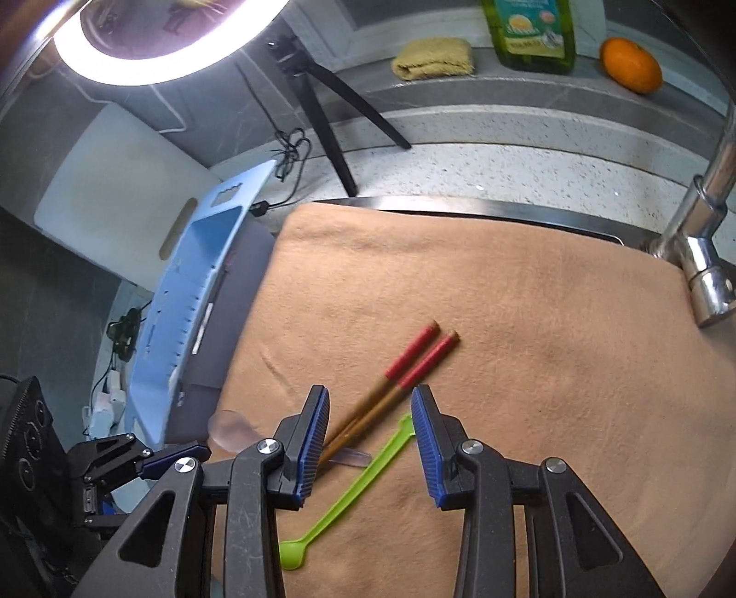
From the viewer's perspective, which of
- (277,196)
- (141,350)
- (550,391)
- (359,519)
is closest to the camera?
(550,391)

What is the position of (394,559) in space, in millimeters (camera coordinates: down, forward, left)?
(156, 136, -16)

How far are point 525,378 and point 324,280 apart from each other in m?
0.167

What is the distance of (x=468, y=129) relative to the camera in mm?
255

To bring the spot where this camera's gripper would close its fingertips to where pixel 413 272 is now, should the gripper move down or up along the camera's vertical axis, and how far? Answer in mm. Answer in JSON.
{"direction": "up", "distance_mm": 71}

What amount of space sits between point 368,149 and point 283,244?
0.192 meters

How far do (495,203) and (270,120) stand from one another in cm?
34.5

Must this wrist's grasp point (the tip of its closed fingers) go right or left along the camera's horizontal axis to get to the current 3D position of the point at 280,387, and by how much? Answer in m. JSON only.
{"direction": "left", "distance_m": 0.072}

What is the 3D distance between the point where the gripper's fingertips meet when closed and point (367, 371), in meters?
0.062

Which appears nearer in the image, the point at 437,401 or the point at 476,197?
the point at 437,401

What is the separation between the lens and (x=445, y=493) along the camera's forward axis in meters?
0.063

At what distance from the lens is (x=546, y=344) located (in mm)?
145

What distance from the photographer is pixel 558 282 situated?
153mm

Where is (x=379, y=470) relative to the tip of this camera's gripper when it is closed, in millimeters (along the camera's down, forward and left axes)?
(60, 33, -5)

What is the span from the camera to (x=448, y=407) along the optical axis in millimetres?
161

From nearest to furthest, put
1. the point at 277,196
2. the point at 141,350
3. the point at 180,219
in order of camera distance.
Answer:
the point at 141,350, the point at 277,196, the point at 180,219

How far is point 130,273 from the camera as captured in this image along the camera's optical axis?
39.8 centimetres

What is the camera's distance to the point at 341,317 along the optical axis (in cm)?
21.3

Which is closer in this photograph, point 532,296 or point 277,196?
point 532,296

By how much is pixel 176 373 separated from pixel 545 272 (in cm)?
30.0

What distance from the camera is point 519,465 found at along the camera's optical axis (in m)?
0.070

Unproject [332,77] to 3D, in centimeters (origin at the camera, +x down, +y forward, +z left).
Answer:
(-25.0, 21.2, 3.9)

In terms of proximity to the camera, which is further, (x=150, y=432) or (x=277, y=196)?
(x=277, y=196)

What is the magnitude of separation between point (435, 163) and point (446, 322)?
21.0cm

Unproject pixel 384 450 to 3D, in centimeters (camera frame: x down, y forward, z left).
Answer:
(8.3, 16.6, -0.9)

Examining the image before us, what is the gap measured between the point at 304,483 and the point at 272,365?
0.555 feet

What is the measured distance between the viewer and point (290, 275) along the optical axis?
248mm
